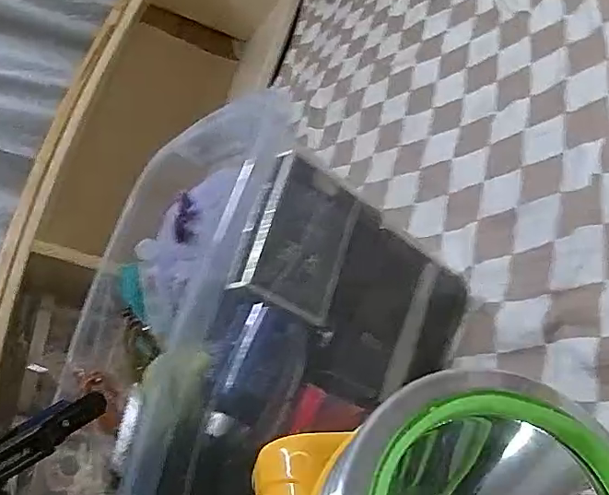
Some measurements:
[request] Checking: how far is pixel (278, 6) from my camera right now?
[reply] 111.1 cm
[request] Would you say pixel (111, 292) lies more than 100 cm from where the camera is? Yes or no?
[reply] no
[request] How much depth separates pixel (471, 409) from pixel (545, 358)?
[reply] 21.3 cm
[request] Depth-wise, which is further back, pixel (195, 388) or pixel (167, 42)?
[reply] pixel (167, 42)
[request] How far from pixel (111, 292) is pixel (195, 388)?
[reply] 21.6 cm
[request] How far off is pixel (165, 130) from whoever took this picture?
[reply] 112.3 cm
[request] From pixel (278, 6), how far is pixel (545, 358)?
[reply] 101.3 cm
